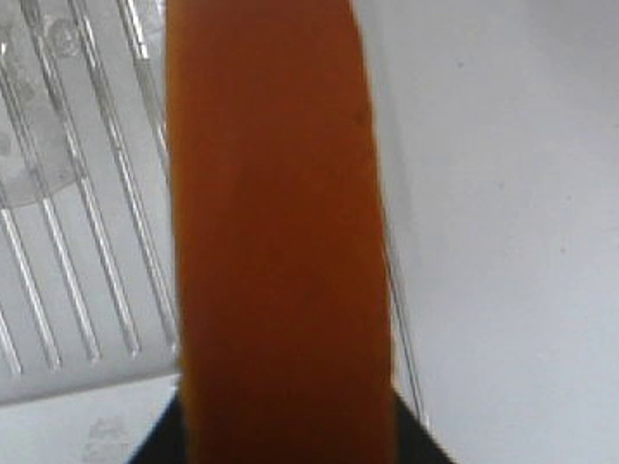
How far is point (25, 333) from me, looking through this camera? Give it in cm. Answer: ~22.7 centimetres
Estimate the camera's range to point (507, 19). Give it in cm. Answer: ~20.0 centimetres
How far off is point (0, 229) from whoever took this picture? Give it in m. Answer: ~0.216 metres
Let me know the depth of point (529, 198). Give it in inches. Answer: ~8.5 inches
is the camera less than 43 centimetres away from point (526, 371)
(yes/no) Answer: yes
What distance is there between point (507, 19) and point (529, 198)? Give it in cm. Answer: ~4.5 centimetres
